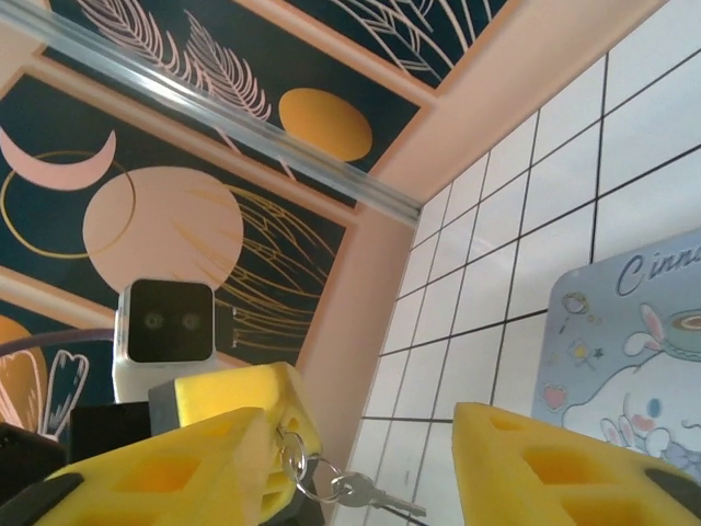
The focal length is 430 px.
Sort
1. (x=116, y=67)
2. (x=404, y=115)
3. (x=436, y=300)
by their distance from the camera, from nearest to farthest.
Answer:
(x=436, y=300), (x=404, y=115), (x=116, y=67)

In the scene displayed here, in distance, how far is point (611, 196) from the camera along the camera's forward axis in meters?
0.367

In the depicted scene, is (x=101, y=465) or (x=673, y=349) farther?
(x=673, y=349)

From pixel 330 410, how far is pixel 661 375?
589 mm

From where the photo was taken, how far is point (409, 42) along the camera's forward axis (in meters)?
0.575

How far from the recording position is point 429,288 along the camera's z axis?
636mm

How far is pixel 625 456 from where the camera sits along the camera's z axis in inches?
2.62

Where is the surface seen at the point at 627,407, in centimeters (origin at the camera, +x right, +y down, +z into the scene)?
(12.5, 6.3, 19.3)

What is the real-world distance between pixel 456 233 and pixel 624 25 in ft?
0.999

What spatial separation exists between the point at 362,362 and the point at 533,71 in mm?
503

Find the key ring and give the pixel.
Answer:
(295, 458)

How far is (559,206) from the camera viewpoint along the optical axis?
429 millimetres

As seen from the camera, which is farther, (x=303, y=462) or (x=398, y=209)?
(x=398, y=209)

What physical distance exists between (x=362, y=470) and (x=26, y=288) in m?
0.551

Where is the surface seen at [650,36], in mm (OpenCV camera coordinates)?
(286, -220, 409)

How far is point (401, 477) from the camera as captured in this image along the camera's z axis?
48.8cm

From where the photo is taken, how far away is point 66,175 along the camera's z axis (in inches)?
27.31

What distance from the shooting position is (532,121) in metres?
0.556
